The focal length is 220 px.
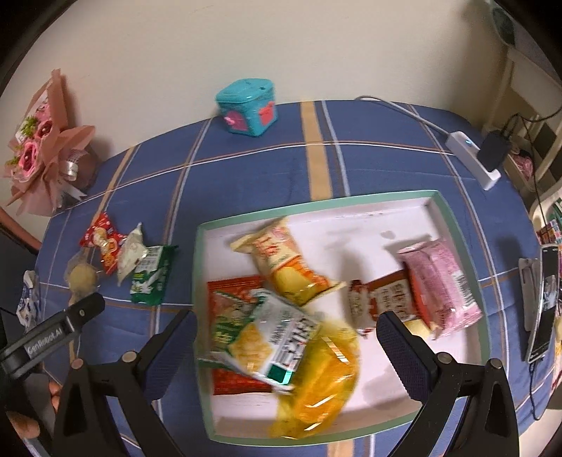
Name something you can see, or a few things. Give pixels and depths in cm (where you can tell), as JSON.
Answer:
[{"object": "stand", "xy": [528, 293]}, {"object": "pink bouquet", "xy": [42, 147]}, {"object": "yellow bag", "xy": [323, 380], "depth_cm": 13.3}, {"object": "green-and-white cracker packet", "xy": [267, 338], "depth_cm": 14.0}, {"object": "teal tin", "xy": [246, 109], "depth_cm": 27.0}, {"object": "red packet", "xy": [235, 292], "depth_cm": 20.9}]

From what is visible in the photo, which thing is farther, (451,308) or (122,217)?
(122,217)

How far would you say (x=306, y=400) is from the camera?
12.9 cm

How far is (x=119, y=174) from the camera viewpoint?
1.177 feet

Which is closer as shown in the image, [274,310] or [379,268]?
[274,310]

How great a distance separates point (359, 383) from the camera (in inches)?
6.42

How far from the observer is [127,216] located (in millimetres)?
293

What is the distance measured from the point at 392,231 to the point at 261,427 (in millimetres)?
249

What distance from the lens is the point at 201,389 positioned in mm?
158

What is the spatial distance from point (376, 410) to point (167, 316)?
0.806 ft

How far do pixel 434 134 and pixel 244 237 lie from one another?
383mm

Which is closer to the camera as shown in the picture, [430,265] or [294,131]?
[430,265]

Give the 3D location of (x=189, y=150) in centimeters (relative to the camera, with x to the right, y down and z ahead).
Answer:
(-17.0, -17.3, 33.4)

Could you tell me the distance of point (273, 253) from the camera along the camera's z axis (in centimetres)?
18.4

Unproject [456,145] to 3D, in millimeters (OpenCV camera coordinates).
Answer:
(296, -176, 251)

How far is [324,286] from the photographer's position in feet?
0.579

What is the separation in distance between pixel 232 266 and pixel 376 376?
0.187 m

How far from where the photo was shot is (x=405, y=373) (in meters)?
0.069
